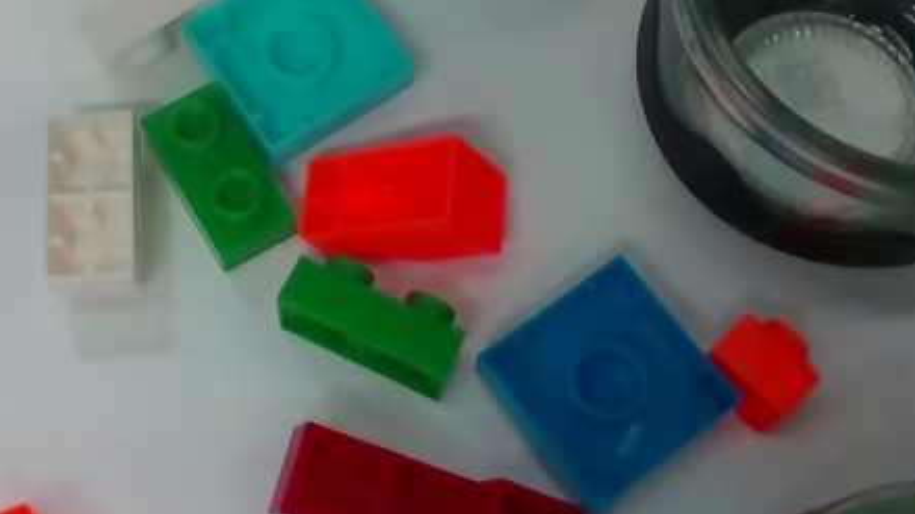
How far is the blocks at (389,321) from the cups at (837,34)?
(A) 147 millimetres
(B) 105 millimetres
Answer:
B
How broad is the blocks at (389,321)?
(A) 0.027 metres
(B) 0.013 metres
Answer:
B
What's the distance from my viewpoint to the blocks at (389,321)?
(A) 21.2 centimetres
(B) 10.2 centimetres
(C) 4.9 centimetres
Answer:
A
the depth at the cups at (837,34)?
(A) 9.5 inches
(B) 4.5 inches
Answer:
A
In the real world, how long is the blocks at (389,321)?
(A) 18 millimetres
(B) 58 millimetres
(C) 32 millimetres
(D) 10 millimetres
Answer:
C
